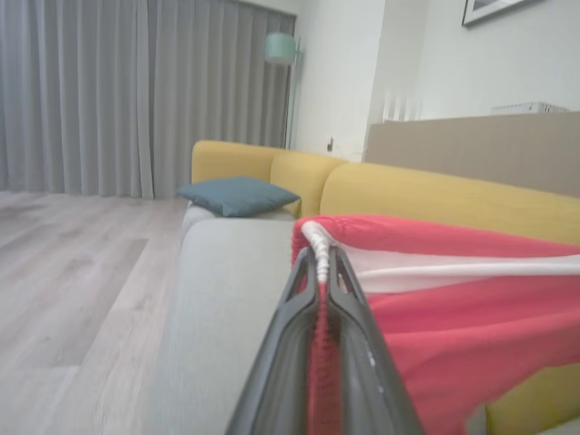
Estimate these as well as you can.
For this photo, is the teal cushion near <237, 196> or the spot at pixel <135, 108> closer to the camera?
The closer one is the teal cushion near <237, 196>.
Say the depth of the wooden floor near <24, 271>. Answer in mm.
Depth: 1444 mm.
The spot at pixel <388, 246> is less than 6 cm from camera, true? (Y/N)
N
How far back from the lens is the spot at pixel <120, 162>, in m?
The spot at pixel <120, 162> sits about 3.152 m away.
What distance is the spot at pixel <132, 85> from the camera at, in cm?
About 303.2 cm.
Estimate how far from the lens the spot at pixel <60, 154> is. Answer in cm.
The depth is 304.1 cm.
